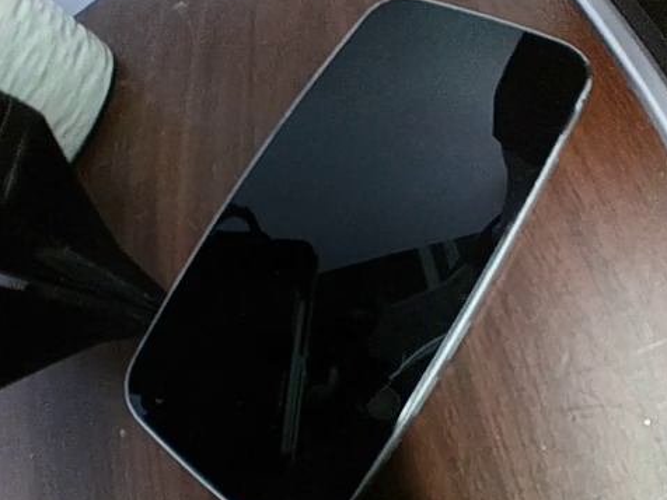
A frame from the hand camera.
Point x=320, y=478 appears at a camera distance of 97mm.
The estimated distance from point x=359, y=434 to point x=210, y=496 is 47mm.
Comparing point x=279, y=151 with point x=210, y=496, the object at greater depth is point x=279, y=151.
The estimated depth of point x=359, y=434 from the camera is 97mm.
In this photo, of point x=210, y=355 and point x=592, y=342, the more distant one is point x=210, y=355.
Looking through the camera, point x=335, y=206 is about 120mm away.
